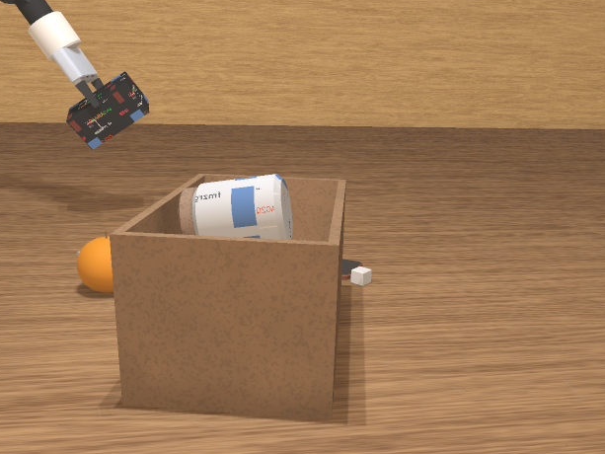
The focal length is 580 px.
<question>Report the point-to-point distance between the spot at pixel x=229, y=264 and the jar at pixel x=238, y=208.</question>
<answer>0.098 meters.</answer>
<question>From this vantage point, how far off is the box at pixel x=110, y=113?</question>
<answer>1.087 meters.</answer>
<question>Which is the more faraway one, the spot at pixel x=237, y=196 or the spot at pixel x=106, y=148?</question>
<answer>The spot at pixel x=106, y=148.</answer>
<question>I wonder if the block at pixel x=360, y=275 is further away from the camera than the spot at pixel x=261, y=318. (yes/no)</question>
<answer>Yes.</answer>
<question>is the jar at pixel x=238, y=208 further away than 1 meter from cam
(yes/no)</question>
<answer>No.</answer>
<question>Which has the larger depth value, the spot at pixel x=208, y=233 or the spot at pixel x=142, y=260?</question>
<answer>The spot at pixel x=208, y=233.</answer>
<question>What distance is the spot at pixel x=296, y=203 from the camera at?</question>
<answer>0.783 meters.</answer>
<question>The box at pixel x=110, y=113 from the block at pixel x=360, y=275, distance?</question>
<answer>0.574 meters.</answer>
